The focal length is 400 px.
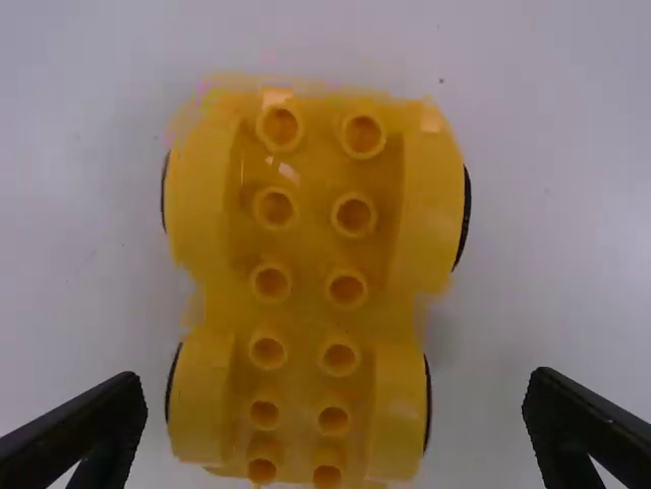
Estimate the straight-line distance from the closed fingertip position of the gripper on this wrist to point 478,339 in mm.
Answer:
45

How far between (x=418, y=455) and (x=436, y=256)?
0.144 ft

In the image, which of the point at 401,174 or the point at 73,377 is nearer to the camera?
the point at 401,174

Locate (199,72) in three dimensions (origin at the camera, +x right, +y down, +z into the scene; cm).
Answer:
(-3.3, -4.3, 9.6)

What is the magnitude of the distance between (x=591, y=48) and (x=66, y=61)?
12.7cm

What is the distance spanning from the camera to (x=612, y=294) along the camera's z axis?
0.109m

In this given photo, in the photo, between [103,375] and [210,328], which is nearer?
[210,328]

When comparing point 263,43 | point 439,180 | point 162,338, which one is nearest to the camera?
point 439,180

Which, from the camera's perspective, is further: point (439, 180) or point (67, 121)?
point (67, 121)

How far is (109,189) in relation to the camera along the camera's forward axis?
4.10 inches

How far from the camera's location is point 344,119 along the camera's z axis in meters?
0.077

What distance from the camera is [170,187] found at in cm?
7.3

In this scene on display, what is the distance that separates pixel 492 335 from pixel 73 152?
0.405 ft

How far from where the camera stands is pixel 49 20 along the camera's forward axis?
9.4 cm

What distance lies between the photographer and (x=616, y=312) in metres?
0.110

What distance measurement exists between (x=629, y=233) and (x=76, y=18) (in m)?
0.149

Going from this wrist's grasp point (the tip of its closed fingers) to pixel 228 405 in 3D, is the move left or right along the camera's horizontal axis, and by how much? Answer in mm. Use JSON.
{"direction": "left", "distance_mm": 24}

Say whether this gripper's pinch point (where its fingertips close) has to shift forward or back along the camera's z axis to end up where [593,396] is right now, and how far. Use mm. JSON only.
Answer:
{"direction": "back", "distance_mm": 20}

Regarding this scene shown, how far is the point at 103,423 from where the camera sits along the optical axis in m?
0.078

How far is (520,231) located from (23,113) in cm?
13.2

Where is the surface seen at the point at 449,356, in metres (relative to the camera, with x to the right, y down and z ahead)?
(0.033, 0.031, 0.114)

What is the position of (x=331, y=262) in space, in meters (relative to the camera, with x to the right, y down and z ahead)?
(-0.001, 0.003, 0.084)

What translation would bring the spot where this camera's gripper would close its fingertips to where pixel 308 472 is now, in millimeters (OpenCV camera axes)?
(-7, 19, 0)

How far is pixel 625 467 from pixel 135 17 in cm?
13.4

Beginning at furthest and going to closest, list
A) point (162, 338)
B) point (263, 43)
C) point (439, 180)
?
point (162, 338), point (263, 43), point (439, 180)

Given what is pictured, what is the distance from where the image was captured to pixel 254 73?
0.096 meters

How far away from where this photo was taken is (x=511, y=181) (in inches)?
4.01
